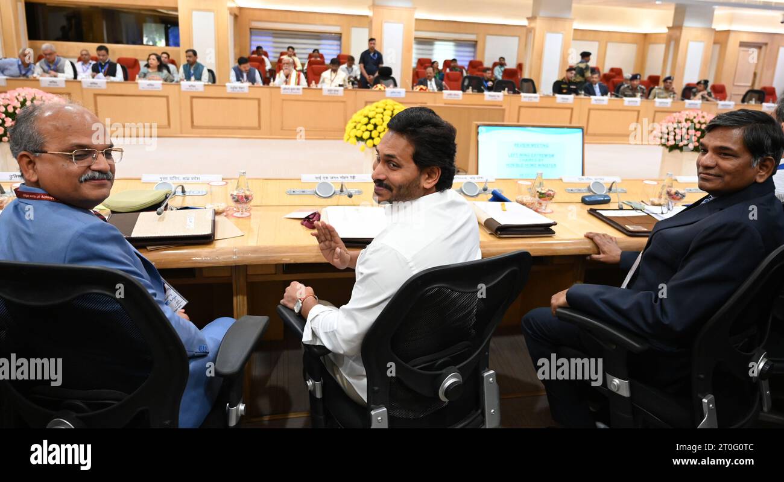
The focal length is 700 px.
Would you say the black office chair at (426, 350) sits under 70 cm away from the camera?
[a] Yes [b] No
[b] No
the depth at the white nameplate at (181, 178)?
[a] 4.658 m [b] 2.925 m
[b] 2.925 m
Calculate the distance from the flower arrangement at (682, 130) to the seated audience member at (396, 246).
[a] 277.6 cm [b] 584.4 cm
[a] 277.6 cm
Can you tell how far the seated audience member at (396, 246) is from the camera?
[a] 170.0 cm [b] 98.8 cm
[a] 170.0 cm
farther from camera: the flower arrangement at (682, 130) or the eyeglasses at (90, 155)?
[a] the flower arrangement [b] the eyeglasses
[a] the flower arrangement
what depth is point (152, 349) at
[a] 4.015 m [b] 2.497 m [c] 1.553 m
[c] 1.553 m
